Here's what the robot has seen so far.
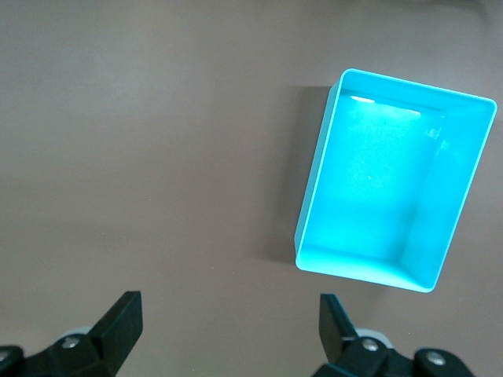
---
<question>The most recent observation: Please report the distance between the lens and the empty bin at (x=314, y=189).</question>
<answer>19.0 in</answer>
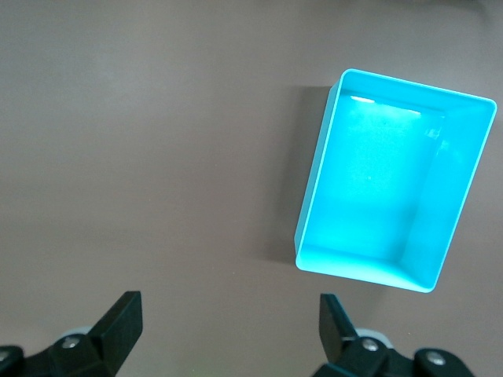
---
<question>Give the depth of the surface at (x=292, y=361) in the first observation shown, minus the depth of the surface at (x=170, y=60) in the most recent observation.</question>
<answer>4.5 in</answer>
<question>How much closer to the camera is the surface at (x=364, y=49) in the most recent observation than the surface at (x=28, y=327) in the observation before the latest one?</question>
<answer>3.9 in</answer>
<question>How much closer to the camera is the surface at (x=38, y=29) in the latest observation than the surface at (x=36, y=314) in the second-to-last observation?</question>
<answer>4.1 in</answer>
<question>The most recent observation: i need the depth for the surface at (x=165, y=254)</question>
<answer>23.5 in</answer>
